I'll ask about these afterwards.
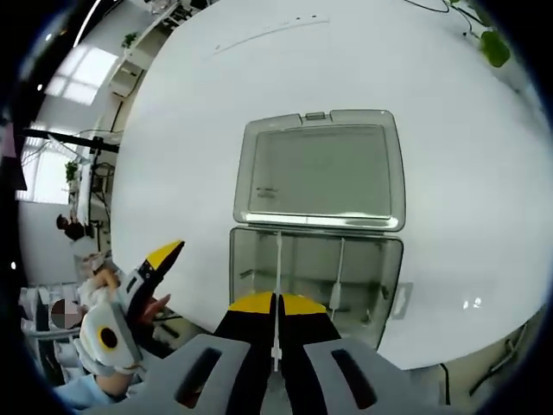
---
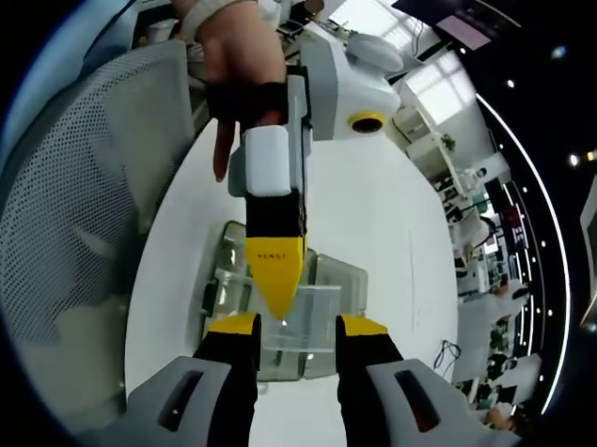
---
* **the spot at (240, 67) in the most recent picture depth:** 3.5 in.
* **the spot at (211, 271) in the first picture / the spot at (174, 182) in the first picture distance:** 6.6 in.
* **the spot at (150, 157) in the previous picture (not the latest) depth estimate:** 13.3 in.
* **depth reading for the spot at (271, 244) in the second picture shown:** 4.0 in.
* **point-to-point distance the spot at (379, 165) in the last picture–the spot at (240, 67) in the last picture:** 22.0 in.
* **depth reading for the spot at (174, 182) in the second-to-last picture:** 11.3 in.
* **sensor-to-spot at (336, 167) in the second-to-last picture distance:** 6.4 in.
